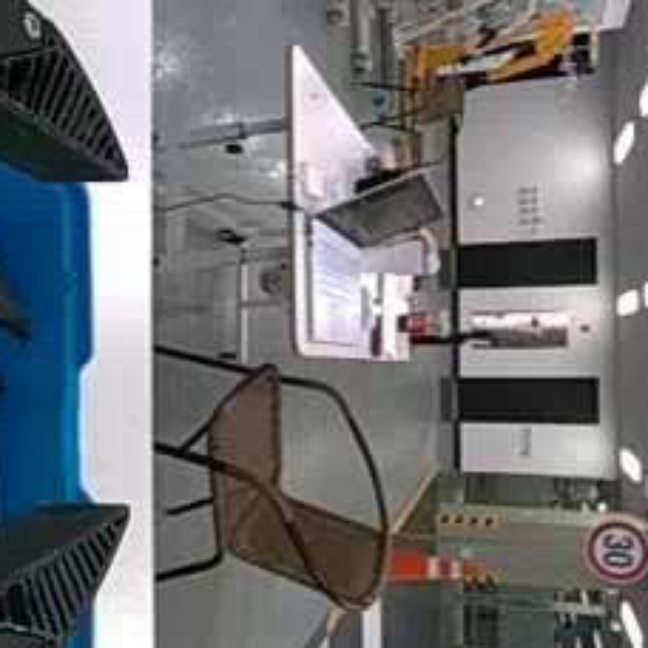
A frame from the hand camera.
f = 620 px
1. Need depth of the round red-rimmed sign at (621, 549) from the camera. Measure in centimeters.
452.0 cm.
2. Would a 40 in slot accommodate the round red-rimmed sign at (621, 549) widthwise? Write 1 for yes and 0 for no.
1
